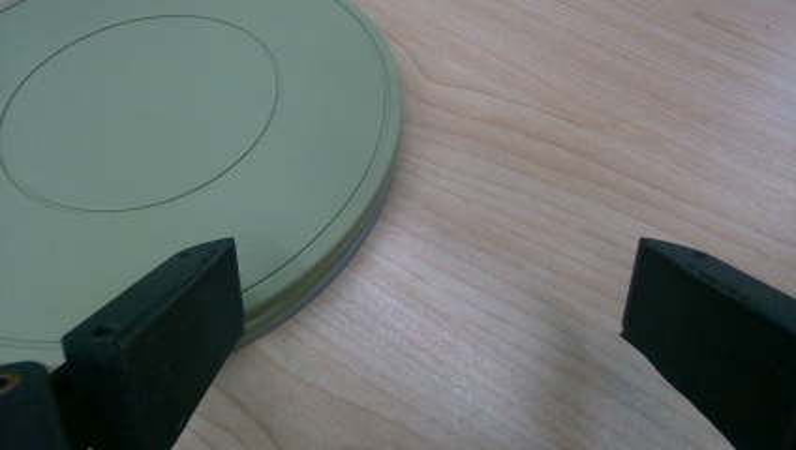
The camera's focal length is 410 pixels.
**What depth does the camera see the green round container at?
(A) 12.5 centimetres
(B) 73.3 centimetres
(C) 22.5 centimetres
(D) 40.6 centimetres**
A

